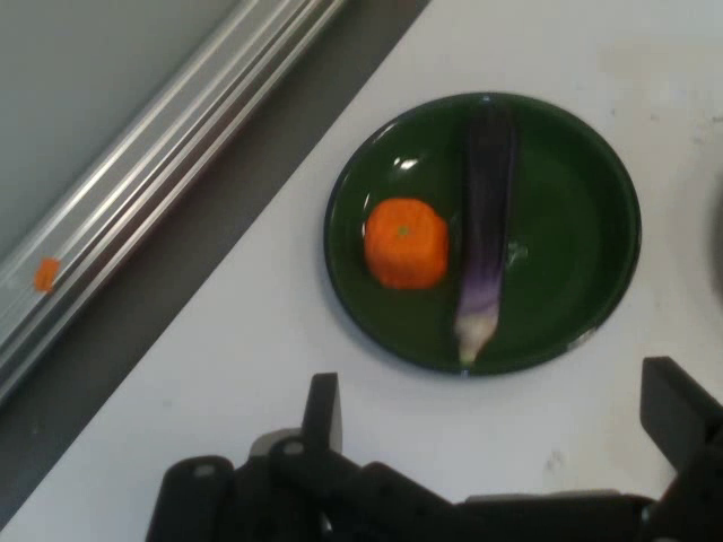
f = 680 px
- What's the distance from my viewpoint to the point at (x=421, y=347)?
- about 47.5 cm
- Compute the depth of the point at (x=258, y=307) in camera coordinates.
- about 52.7 cm
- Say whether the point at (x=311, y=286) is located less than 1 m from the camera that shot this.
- yep
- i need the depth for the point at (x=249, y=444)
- about 48.6 cm
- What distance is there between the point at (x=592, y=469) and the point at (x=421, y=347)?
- about 13.3 cm
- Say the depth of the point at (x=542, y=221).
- about 51.3 cm
